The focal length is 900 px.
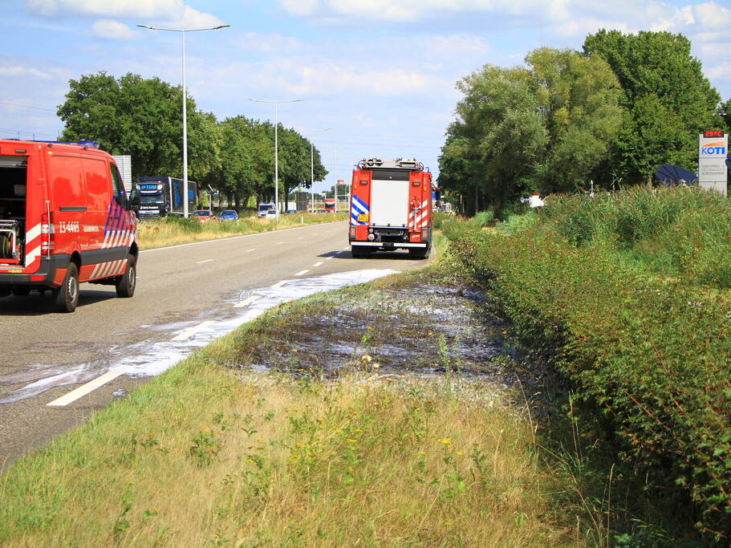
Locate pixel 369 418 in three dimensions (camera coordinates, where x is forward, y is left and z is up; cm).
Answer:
(563, -3, -90)

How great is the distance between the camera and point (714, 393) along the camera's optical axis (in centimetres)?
385

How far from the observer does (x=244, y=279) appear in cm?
1912

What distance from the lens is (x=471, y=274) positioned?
15966 mm

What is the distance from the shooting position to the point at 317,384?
7218mm

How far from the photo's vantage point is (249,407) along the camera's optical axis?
6310 millimetres

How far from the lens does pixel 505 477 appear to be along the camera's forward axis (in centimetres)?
494

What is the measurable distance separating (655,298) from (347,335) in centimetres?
438

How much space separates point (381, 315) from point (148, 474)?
7.55 m

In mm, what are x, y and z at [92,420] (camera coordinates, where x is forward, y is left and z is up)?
(6244, 1874, -1004)

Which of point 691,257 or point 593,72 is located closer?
point 691,257

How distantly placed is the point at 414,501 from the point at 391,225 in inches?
918

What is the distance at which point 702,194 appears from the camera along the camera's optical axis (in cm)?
1820

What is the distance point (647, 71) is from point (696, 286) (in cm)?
6150

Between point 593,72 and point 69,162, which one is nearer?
point 69,162

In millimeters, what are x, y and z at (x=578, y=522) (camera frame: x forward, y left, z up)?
(4231, -998, -1168)

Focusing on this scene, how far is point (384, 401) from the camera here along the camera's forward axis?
6315 mm

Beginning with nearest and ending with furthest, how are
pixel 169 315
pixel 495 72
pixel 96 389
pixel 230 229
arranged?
pixel 96 389
pixel 169 315
pixel 230 229
pixel 495 72

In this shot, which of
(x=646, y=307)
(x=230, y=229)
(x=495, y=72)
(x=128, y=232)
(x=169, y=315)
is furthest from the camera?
(x=495, y=72)

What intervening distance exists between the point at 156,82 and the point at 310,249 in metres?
39.3

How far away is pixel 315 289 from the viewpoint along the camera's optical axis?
55.0 ft

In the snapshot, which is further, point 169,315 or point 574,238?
point 574,238

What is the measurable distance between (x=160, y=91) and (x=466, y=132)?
22.8 m
